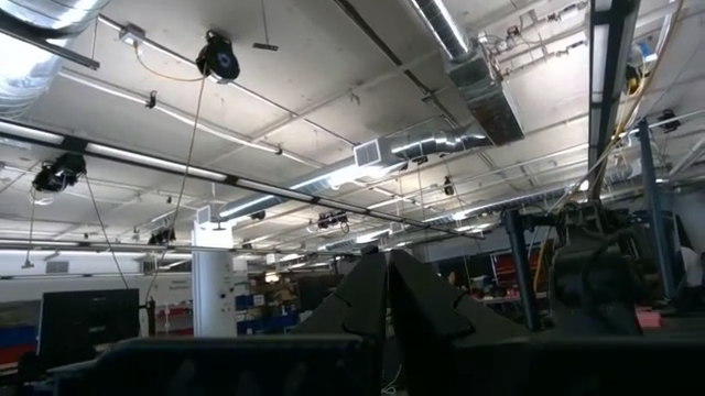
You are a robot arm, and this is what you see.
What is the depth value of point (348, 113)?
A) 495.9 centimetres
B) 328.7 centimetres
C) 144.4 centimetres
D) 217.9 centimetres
B) 328.7 centimetres
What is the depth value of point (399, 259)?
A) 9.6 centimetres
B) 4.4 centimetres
A) 9.6 centimetres
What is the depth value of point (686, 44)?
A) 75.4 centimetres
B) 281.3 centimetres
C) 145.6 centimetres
B) 281.3 centimetres
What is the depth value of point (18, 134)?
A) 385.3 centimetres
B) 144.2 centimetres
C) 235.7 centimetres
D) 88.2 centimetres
C) 235.7 centimetres
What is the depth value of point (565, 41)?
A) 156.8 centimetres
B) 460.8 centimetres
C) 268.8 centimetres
C) 268.8 centimetres
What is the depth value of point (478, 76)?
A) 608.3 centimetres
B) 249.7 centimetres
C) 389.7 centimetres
B) 249.7 centimetres
